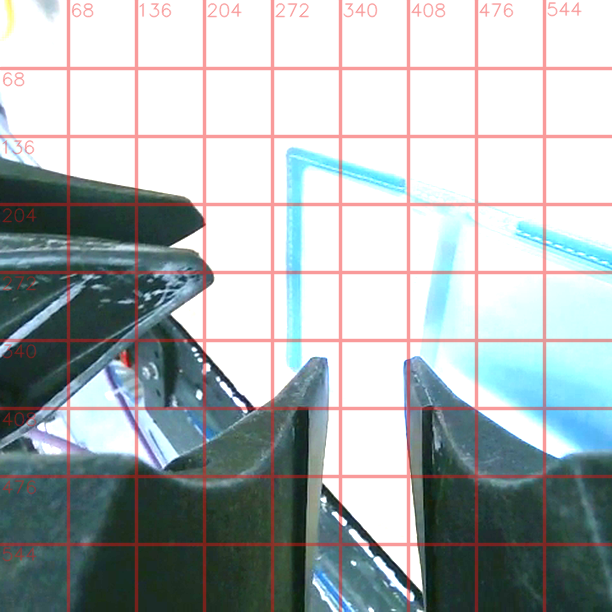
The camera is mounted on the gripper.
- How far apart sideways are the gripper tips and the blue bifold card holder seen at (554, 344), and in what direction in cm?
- Right 4.9 centimetres.
